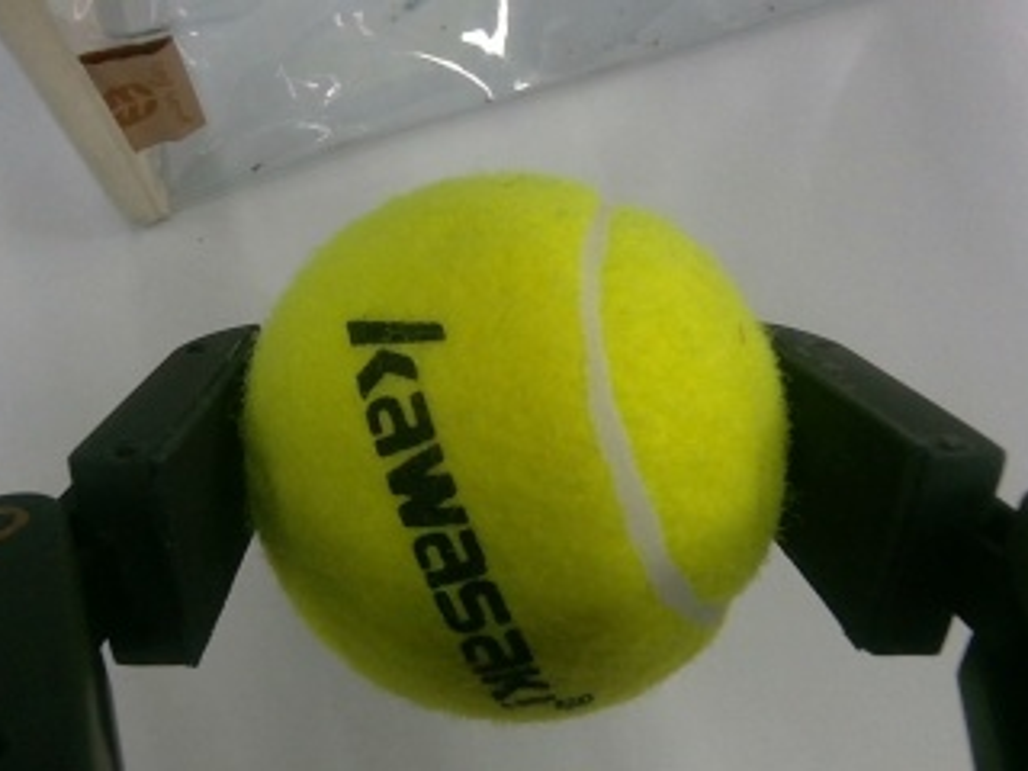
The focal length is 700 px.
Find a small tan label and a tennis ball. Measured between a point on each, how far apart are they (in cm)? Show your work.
Small tan label: pixel (139, 72), depth: about 13.3 cm
Tennis ball: pixel (515, 428), depth: about 6.8 cm
Offset across the image: about 9.2 cm
Depth offset = 13.3 - 6.8 = 6.5 cm
Total distance = sqrt(offset across the image^2 + depth offset^2) = sqrt(9.2^2 + 6.5^2) = 11.3 cm
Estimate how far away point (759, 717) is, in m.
0.175
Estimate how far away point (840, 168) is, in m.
0.183
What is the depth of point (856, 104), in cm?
18.4
